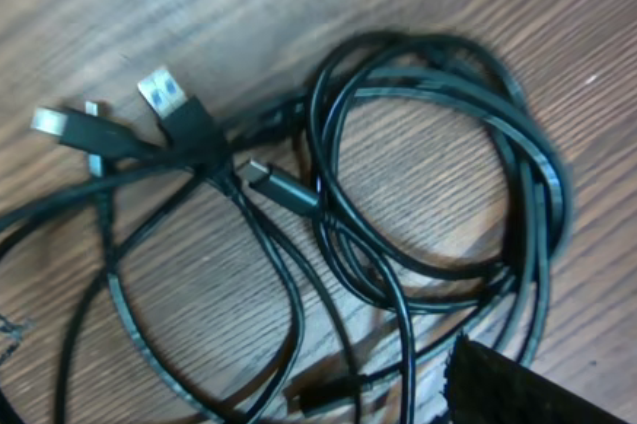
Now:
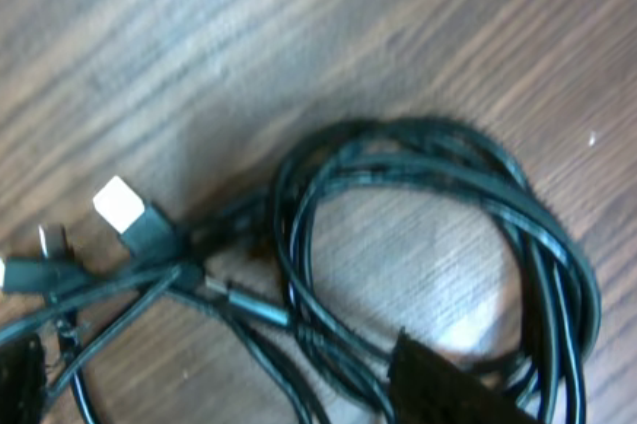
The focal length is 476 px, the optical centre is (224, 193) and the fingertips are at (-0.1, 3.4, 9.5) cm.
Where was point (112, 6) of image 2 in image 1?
out of view
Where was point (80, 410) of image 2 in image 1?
[107, 281]
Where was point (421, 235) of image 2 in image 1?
[433, 148]
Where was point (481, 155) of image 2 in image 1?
[497, 79]
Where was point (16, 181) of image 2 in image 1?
[67, 55]
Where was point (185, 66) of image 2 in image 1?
out of view
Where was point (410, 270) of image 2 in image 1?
[418, 179]
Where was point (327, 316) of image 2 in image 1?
[349, 206]
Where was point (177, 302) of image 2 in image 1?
[207, 189]
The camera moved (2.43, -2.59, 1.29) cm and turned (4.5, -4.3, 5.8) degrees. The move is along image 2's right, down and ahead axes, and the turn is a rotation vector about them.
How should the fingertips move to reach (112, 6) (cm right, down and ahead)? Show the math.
Same point in image 1: out of view, so can't triangulate
Estimated depth ≈ 15.1 cm
Right of the camera = (x - centre x) * depth / focal length = (112 - 224) * 15.1 / 476 = -3.6 cm
Down from the camera = (y - centre y) * depth / focal length = (6 - 193) * 15.1 / 476 = -5.9 cm
Offset = (right, down, depth) - fingertips = (-3.6, -5.9, 15.1) - (-0.1, 3.4, 9.5) = (-3.5, -9.3, 5.6) cm
Is that point where the fingertips would close? no
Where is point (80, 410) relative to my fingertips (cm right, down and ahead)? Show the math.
Same point in image 1: (107, 281)
Lens distortion: small
Corrected for the turn = (107, 281) rotated by (-4.5, 4.3, -5.8) degrees = (154, 328)
Disparity in y = 328 - 410 = -82 px
Pixels from centre = 328 - 193 = 135 px
Depth = (focal length * move down - pixels from centre * move ahead) / disparity = (476 * (-2.59) - 135 * 1.29) / (-82) = (-1232.84 - 174.15) / (-82) = -1406.99 / (-82) = 17.2 cm
Right of the camera = (x - centre x) * depth / focal length = (80 - 224) * 17.2 / 476 = -5.2 cm
Down from the camera = (y - centre y) * depth / focal length = (410 - 193) * 17.2 / 476 = 7.8 cm
Offset = (right, down, depth) - fingertips = (-5.2, 7.8, 17.2) - (-0.1, 3.4, 9.5) = (-5.1, 4.4, 7.7) cm
Is that point where the fingertips would close? no
